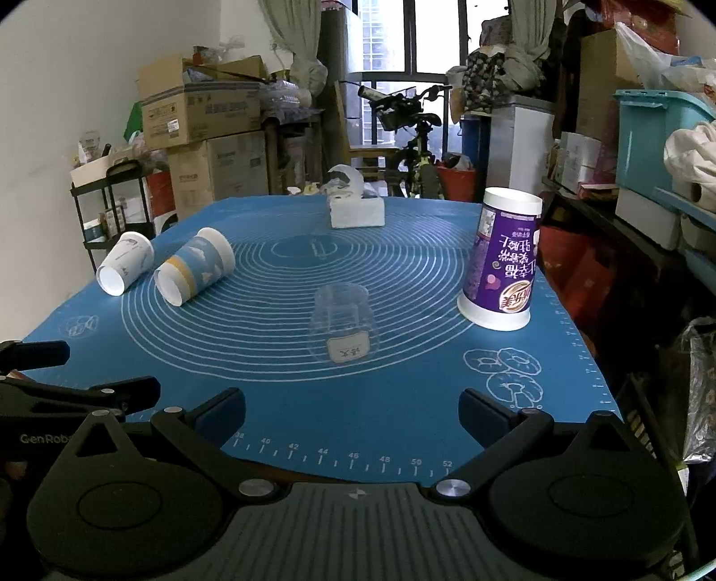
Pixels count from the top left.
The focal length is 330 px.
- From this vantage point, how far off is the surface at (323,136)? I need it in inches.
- Depth: 83.9in.
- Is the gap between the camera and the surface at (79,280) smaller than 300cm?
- yes
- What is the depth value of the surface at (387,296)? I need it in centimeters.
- Close to 35.2cm.
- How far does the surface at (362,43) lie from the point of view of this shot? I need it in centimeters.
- 246.3cm.
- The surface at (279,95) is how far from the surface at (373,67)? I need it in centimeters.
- Roughly 196.8cm in a straight line.
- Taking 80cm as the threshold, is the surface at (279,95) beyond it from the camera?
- yes
